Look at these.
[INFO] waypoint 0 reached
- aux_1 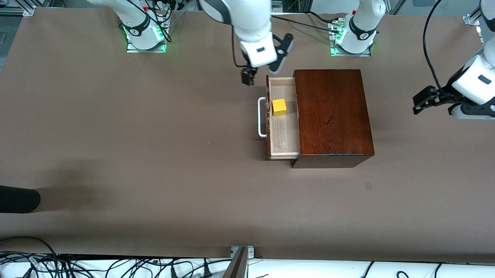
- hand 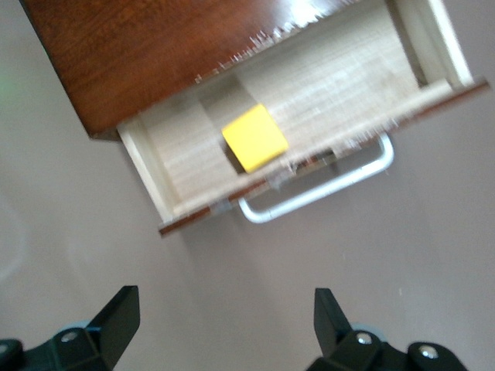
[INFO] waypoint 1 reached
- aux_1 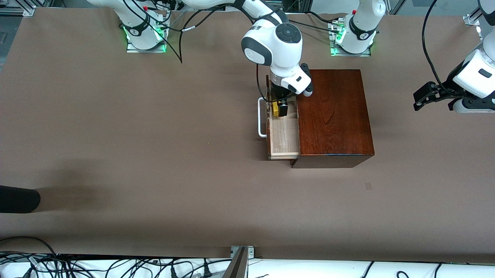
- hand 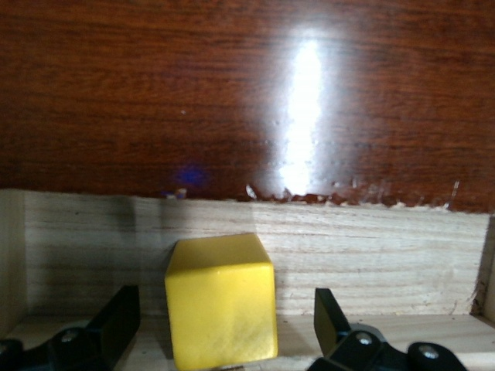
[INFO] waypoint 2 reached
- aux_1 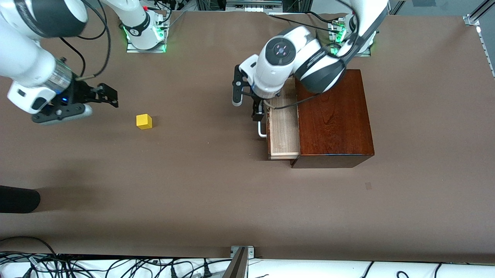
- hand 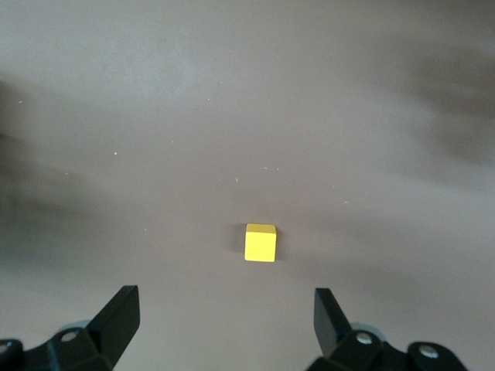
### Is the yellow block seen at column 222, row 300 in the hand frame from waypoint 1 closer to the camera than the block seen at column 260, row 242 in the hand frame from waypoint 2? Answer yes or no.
Yes

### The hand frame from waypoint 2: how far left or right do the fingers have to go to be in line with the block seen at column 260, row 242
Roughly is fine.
3 centimetres right

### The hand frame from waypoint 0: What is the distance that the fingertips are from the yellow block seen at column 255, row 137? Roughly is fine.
Around 17 centimetres

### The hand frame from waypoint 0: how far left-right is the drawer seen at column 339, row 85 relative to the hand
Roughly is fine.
11 centimetres right

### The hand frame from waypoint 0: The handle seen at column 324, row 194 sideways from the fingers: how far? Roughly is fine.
13 centimetres right

